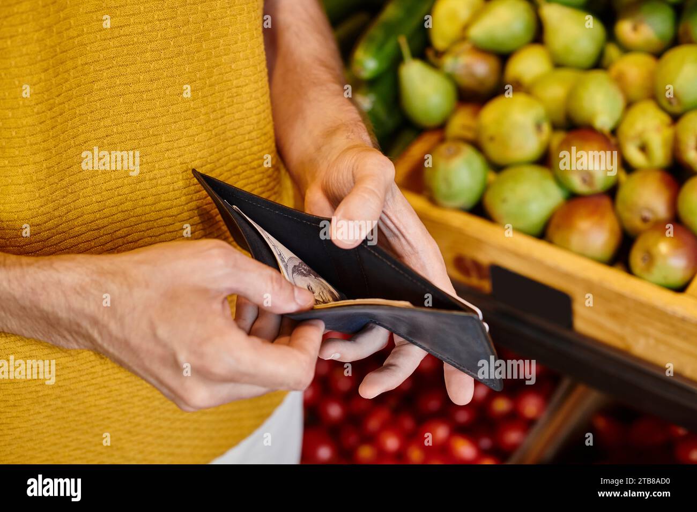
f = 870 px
<question>How long is the green pear near (424,91) from one end to the other, in inches? Tell me briefly.</question>
<answer>Roughly 3 in at its longest.</answer>
<question>What is the length of the open wallet near (357,282) at its widest or tallest, whichever is longer, in inches? Tell me briefly.</question>
<answer>Around 8 in, longest side.</answer>
<question>What's the distance from my viewpoint to the open wallet near (357,282), in inches? Tell me briefly.</question>
<answer>Close to 19 in.</answer>
